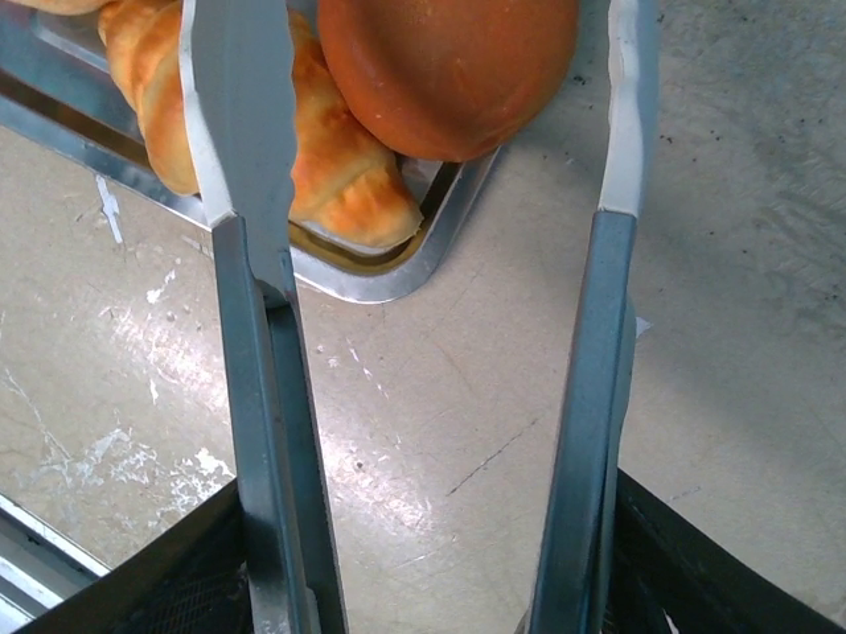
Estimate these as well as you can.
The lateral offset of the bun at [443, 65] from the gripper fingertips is 3 mm to the right.
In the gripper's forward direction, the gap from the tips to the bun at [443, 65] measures 110 mm.
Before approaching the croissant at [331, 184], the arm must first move 38 mm to the left and 26 mm up.
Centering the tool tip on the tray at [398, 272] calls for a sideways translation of 14 mm to the left.
